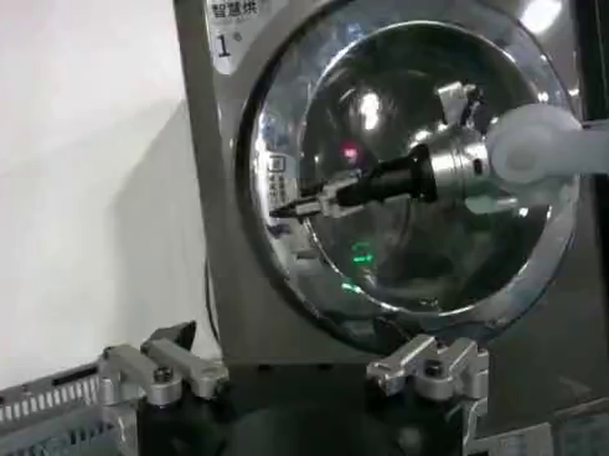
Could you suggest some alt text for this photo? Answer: A robot arm reaches toward the round, shiny door of a grey machine beside a white wall.
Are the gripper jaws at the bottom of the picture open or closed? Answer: They are open, with a wide gap between the two sides.
Work out how far the door at (406, 260) is from point (179, 234). (Unit: cm) No need to be exact. Tell me briefly. Answer: Close to 74 centimetres.
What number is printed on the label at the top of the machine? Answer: The number 1
Please report the distance between the lens and point (357, 343). (Unit: cm) No need to be exact. Tell me briefly. Answer: It's 61 centimetres away.
Depth estimate for the door at (406, 260), please. (Unit: cm) No need to be exact. Tell me briefly. Answer: It's roughly 70 centimetres from the lens.
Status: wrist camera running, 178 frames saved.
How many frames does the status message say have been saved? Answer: It says 178 frames have been saved.
